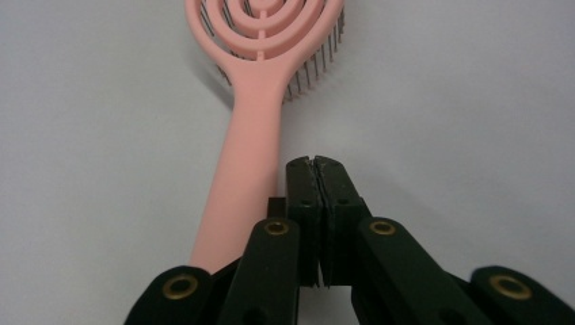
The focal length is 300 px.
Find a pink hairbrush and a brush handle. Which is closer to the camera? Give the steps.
Pink hairbrush: at (261, 37), depth ≈ 12.5 cm
Brush handle: at (244, 186), depth ≈ 8.7 cm
Comparison: 8.7 < 12.5
Closer: brush handle
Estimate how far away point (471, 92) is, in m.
0.14
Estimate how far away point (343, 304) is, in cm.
10.7
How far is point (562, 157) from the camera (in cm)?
12.0
